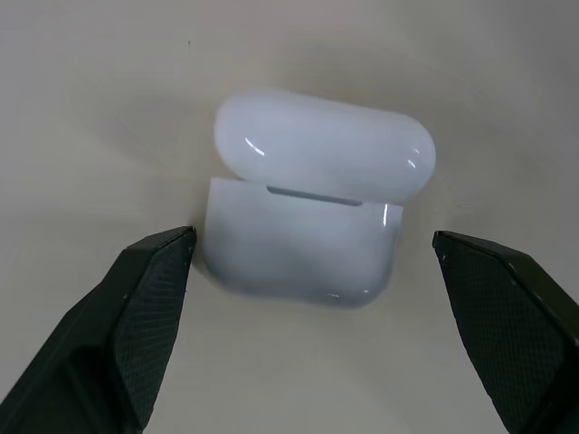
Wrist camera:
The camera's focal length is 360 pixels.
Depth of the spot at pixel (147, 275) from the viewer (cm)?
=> 6.8 cm.
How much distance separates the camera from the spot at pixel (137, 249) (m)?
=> 0.074 m.
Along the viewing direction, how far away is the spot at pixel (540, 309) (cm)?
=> 6.1 cm.
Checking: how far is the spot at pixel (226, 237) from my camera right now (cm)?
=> 8.8 cm.
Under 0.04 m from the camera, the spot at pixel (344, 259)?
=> No.
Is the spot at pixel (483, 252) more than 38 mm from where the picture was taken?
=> Yes.
